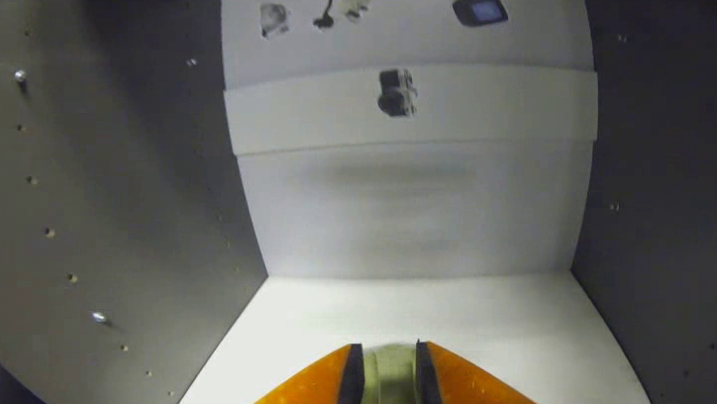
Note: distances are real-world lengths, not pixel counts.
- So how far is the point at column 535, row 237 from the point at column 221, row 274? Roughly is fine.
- Roughly 312 mm
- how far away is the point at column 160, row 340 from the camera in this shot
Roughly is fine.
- Roughly 182 mm
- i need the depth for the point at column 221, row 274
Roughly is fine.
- Roughly 276 mm
